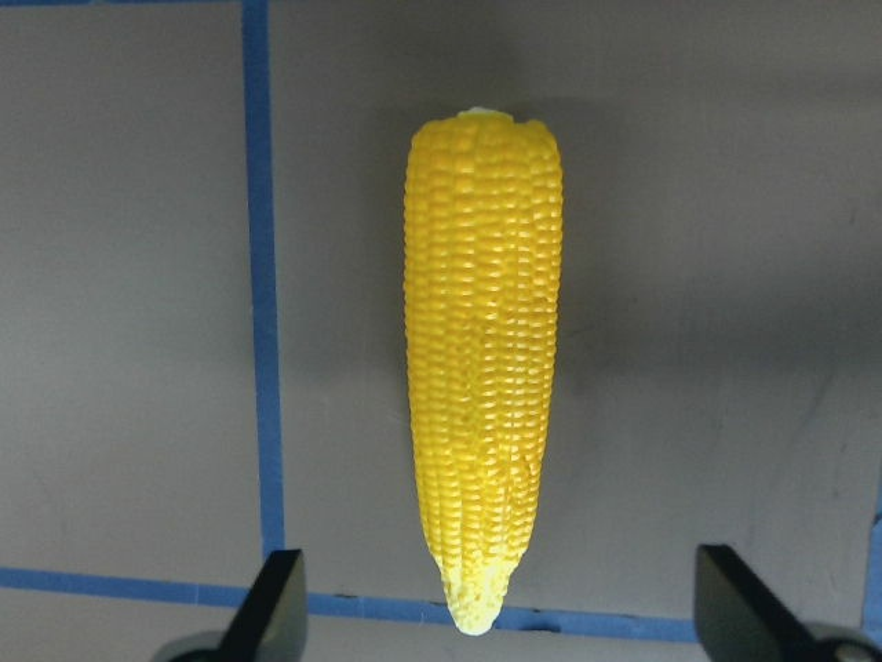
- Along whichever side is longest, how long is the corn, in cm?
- 18.1cm or so.
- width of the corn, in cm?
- Roughly 4.8cm.
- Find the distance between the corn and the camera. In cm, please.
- Somewhere near 18.9cm.
